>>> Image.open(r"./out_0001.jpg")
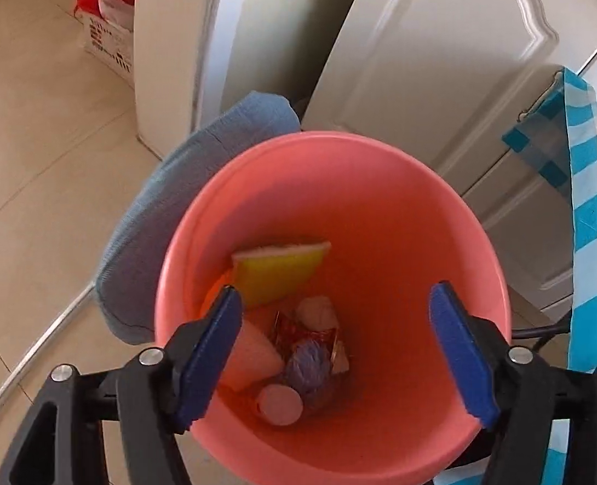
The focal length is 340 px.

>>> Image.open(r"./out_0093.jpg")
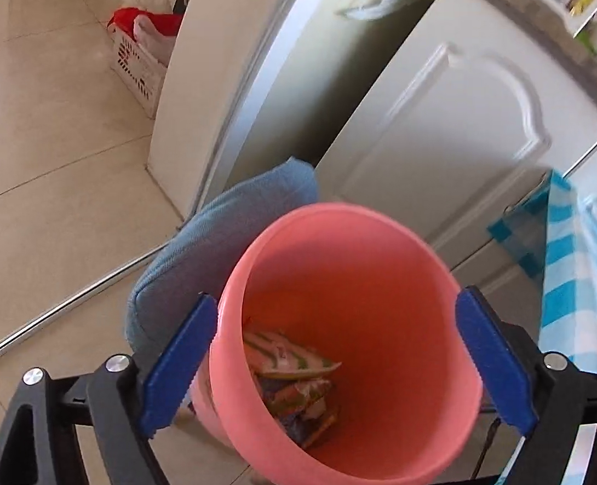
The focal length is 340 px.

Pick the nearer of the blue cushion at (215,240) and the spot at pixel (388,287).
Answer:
blue cushion at (215,240)
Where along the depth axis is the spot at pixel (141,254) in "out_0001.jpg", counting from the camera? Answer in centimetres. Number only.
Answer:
19.3
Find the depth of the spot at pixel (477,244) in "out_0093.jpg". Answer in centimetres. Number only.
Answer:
63.2
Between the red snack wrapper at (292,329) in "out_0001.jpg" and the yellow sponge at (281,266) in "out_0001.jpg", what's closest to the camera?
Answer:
yellow sponge
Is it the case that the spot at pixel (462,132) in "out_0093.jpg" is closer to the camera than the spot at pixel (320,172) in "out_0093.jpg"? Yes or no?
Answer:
yes
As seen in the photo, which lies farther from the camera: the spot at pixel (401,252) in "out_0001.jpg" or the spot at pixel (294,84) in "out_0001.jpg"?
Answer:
spot at pixel (294,84) in "out_0001.jpg"
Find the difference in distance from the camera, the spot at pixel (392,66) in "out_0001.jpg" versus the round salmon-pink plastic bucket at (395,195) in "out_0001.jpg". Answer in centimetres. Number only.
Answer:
30.0
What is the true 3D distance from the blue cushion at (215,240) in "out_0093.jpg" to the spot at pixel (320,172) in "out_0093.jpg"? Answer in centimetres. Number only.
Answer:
59.7
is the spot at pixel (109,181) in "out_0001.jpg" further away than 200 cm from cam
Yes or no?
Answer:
no
